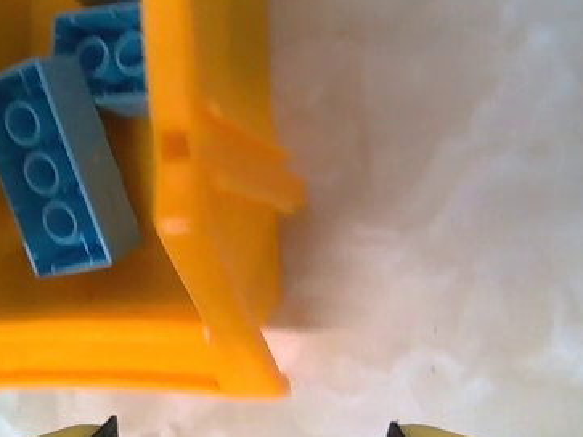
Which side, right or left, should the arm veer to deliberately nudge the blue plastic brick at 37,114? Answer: Left
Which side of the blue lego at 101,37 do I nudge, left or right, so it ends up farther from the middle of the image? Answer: Right
